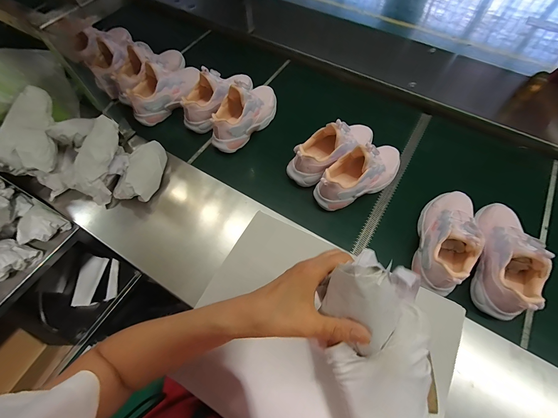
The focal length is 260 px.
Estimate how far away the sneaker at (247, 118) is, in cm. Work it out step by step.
Edges: (234, 84), (234, 152)
Physical size across the line of sight ≈ 16.7 cm
Size in the image = 152 - 84 = 68 px
Depth = focal length × physical size / size in the image = 260 × 16.7 / 68 = 63.9 cm
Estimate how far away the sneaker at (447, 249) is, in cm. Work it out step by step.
Edges: (457, 190), (442, 296)
Physical size across the line of sight ≈ 20.0 cm
Size in the image = √((457 - 442)² + (296 - 190)²) = 107 px
Depth = focal length × physical size / size in the image = 260 × 20.0 / 107 = 48.6 cm
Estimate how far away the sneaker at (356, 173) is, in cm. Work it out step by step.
Edges: (318, 204), (397, 149)
Physical size across the line of sight ≈ 20.5 cm
Size in the image = √((397 - 318)² + (204 - 149)²) = 96 px
Depth = focal length × physical size / size in the image = 260 × 20.5 / 96 = 55.5 cm
